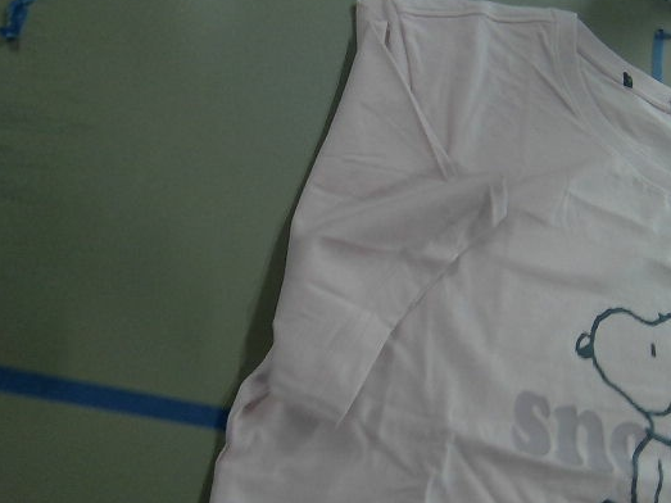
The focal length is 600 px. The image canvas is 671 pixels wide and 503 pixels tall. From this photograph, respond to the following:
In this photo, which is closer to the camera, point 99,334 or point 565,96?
point 99,334

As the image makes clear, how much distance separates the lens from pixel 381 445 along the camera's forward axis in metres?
0.28

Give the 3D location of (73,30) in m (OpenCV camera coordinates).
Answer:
(-0.124, -0.105, 0.288)

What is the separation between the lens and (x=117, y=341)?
0.26 m

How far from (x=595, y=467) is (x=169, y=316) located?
9.47 inches

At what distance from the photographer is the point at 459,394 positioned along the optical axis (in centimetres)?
30.5

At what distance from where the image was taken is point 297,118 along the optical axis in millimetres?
319

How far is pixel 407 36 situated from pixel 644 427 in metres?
0.27

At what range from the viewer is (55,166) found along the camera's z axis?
268mm

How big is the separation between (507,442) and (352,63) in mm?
224

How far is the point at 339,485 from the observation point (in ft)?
0.88

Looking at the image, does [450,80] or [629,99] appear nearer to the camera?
[450,80]

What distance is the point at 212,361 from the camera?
268 mm

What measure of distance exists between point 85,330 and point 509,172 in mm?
251

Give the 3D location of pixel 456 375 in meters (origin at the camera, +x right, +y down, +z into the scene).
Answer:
(0.063, 0.065, 0.308)

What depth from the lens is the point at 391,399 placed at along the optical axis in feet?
0.95

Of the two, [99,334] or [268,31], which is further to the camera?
[268,31]

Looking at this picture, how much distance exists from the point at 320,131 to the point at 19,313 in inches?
6.68

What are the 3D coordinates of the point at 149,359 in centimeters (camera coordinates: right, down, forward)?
(-8.1, 4.7, 25.9)

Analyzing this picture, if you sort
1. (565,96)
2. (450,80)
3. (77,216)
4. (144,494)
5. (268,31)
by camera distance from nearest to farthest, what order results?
(144,494) → (77,216) → (268,31) → (450,80) → (565,96)

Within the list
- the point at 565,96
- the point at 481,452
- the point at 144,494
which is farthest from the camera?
the point at 565,96

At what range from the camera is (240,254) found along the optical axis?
287 mm

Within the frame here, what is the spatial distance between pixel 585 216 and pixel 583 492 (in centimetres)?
16.5
